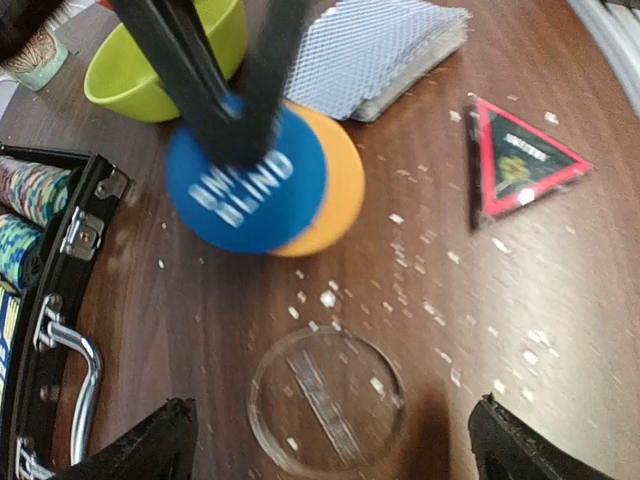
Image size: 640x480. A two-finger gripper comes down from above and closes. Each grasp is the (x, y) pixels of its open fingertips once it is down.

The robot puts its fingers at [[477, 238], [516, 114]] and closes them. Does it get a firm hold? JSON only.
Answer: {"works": true}

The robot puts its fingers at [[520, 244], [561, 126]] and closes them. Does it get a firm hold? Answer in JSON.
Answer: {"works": false, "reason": "slips"}

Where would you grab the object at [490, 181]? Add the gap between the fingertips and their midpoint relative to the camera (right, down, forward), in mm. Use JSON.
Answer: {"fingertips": [[460, 99], [560, 212]], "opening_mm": 73, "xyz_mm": [83, -46, 136]}

